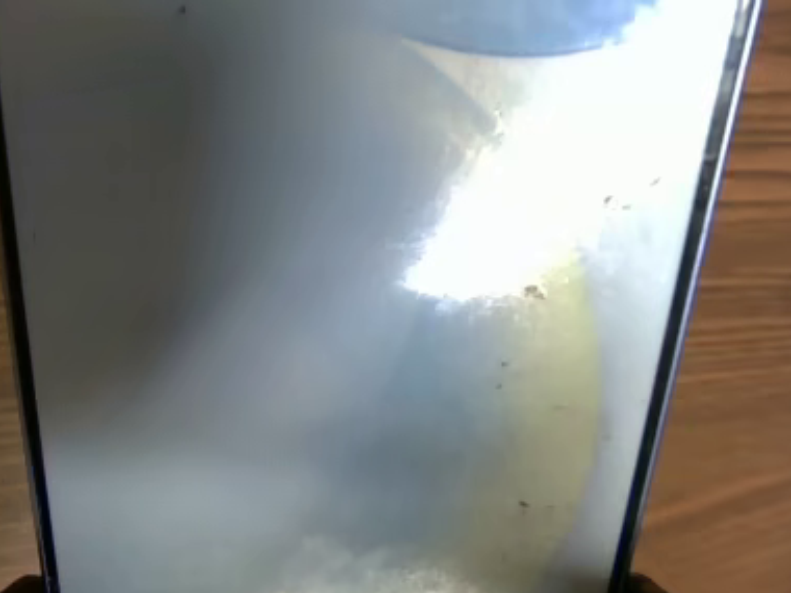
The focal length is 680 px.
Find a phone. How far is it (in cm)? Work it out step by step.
Location: (354, 204)
Edges: (17, 374), (673, 374)
Size in the image = 673 - 17 = 656 px
Physical size ≈ 7.6 cm
Depth = focal length * physical size / size in the image = 680 * 7.6 / 656 = 7.9 cm
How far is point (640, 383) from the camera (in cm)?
8.0
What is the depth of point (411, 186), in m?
0.07
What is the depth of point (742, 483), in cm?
28.0
